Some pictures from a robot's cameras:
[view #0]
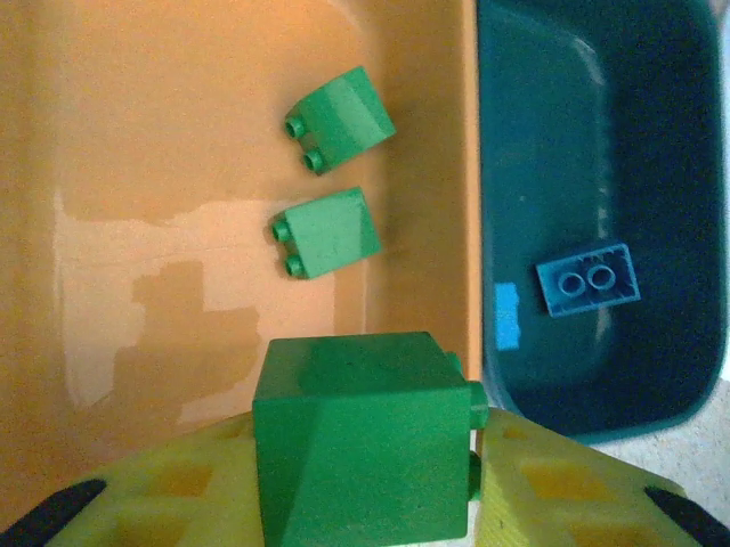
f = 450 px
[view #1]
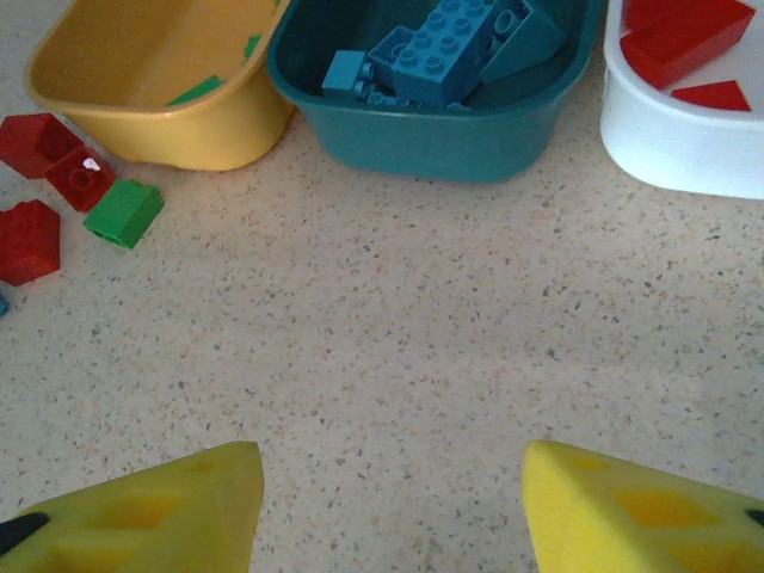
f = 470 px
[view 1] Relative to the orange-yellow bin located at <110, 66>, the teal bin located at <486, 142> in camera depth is closer.
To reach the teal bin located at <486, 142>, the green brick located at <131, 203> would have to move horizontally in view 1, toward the right.
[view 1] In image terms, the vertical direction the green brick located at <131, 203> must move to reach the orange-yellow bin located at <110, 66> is up.
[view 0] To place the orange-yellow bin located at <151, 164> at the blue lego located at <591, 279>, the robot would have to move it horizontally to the right in the image.
